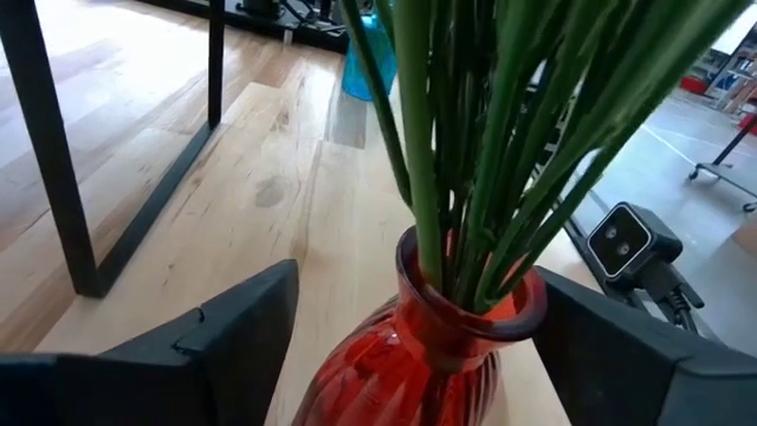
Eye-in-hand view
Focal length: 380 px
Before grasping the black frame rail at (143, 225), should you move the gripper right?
no
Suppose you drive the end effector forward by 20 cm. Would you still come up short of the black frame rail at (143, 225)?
no
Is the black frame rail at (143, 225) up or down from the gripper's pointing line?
down
